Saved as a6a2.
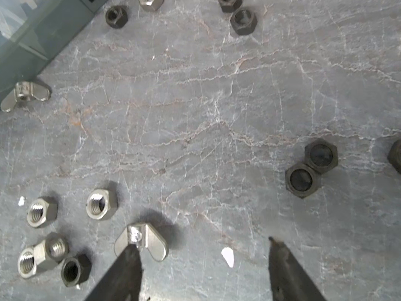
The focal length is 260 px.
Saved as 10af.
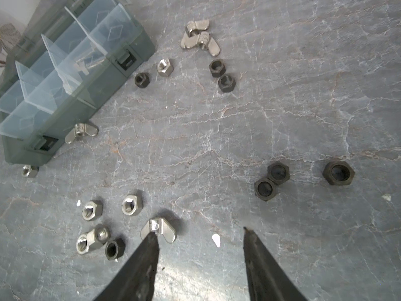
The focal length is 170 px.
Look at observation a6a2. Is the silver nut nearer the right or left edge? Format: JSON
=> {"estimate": "left"}
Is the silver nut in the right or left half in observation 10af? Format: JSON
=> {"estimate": "left"}
